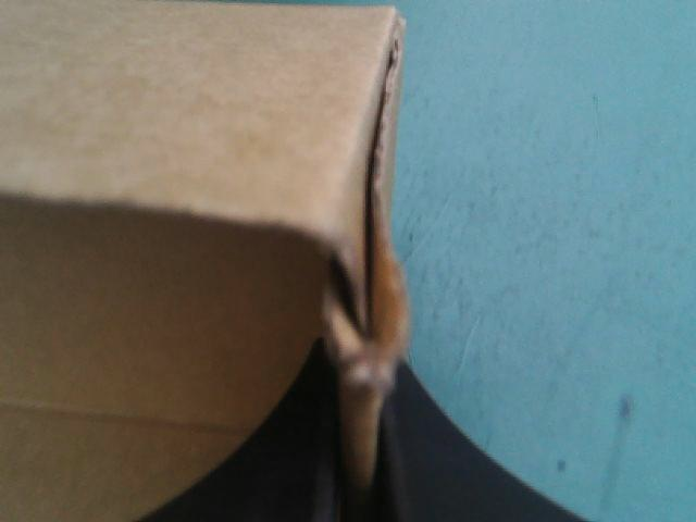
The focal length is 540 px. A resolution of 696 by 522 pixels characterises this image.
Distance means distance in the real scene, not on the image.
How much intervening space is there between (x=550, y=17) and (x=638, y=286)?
0.474 ft

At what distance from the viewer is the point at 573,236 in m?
0.256

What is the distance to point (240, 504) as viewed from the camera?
0.062 meters

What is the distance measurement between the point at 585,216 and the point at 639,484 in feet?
0.386

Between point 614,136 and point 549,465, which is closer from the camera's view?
point 549,465

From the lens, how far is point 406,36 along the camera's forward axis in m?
0.286

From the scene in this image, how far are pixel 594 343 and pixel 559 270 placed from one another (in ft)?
0.116

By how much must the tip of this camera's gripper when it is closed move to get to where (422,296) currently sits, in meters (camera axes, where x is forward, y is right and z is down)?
(0.130, 0.034, -0.004)

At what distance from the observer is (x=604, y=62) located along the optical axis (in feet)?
0.906

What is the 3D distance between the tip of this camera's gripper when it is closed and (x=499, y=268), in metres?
0.150

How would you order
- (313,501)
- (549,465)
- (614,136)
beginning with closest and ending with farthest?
(313,501), (549,465), (614,136)

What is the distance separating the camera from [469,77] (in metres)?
0.278

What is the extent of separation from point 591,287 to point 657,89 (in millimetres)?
108

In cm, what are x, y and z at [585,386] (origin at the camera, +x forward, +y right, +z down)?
(23.9, 10.5, 6.6)

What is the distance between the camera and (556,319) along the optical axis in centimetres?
24.7

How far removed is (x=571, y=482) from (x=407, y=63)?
0.693ft

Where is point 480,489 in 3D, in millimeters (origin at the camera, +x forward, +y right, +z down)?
(66, 16, 31)

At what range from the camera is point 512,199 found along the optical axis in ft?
0.859

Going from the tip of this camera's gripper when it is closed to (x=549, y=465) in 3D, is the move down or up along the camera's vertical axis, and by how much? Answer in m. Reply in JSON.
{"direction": "down", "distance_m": 0.066}

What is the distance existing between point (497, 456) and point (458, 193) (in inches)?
4.74

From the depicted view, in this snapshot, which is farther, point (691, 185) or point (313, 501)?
point (691, 185)

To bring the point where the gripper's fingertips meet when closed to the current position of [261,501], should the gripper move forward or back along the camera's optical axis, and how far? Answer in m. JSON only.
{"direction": "back", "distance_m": 0.060}

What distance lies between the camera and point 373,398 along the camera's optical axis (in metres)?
0.092

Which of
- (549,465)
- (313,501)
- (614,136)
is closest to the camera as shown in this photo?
(313,501)

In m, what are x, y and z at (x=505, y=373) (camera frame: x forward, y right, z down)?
(0.242, 0.071, 0.062)

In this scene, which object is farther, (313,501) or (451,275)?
(451,275)

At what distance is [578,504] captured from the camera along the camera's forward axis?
227 millimetres
